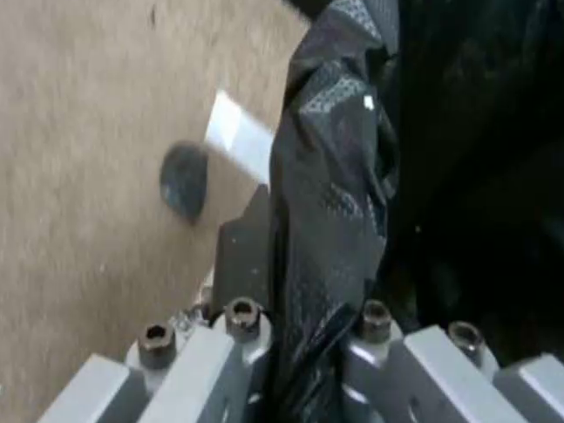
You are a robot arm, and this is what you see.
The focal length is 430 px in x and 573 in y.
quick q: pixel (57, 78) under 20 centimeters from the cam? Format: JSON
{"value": false}
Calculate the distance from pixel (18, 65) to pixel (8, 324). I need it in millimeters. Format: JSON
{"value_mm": 168}
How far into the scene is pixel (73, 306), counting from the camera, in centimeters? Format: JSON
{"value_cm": 33.8}
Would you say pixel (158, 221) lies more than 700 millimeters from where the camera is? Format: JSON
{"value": false}
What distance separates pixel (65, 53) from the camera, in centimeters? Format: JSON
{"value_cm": 37.9}
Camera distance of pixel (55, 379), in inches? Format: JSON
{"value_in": 12.6}
